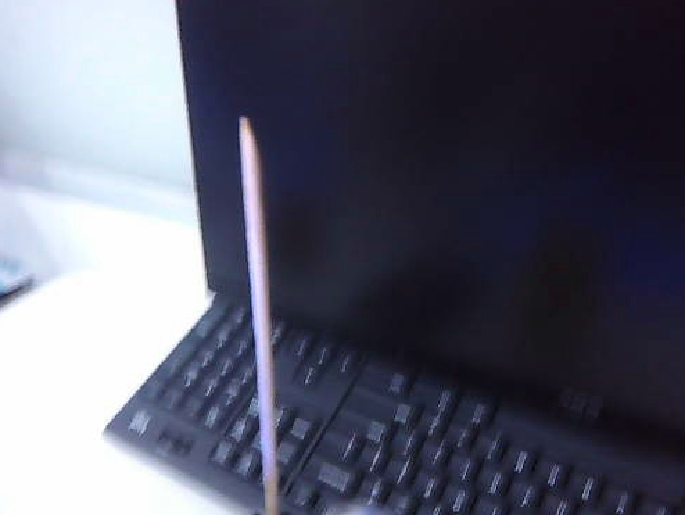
What depth would a depth sensor at the camera report for the spot at (x=90, y=179)?
about 0.639 m
Camera-to-spot at (x=133, y=392) range?
about 0.505 m
What is the true 3D distance from the spot at (x=158, y=511) to the spot at (x=400, y=124)?
about 0.287 m
Tell me the distance between the spot at (x=133, y=392) and the spot at (x=551, y=83).
about 0.387 m
Tell me the distance from the viewpoint to the spot at (x=158, y=511).
about 0.405 m
